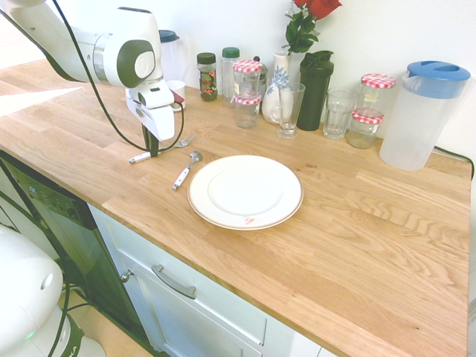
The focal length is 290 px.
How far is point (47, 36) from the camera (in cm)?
48.0
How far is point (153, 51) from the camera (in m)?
0.573
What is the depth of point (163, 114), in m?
0.639
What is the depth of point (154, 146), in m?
0.764
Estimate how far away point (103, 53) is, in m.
0.510
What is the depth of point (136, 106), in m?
0.717
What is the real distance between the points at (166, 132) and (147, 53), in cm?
17.1
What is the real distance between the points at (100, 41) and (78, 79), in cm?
9.0
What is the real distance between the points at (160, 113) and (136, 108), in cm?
12.2
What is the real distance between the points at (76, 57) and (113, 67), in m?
0.072
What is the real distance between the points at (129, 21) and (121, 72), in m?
0.105
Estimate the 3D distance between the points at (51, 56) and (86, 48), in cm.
6.4
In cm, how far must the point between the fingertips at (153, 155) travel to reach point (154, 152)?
1.7
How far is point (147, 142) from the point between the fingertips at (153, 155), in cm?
4.4
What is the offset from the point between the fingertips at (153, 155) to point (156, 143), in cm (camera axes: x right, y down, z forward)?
1.8, -2.8, -3.5
